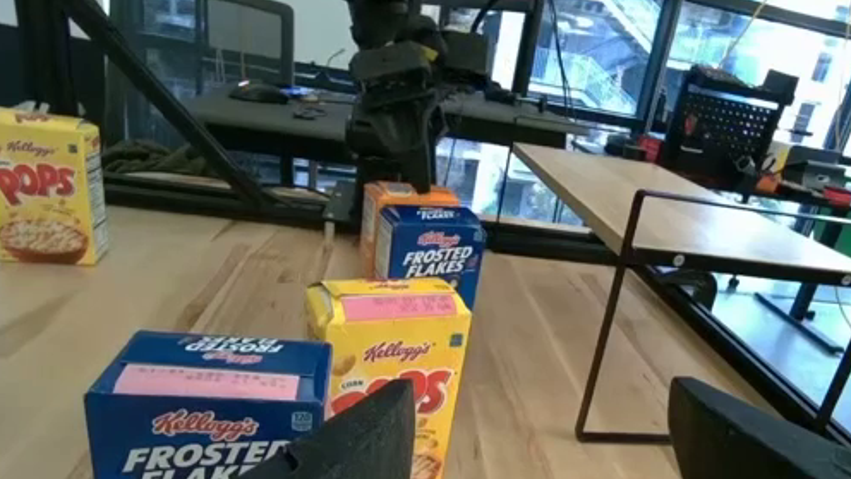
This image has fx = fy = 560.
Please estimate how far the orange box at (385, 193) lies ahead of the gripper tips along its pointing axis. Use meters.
0.350 m in the pointing direction.

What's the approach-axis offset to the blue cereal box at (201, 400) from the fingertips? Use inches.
About 2.4 in.

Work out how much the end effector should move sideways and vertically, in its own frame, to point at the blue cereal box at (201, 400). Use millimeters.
It's 106 mm left and 36 mm down.

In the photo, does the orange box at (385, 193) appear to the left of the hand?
Yes.

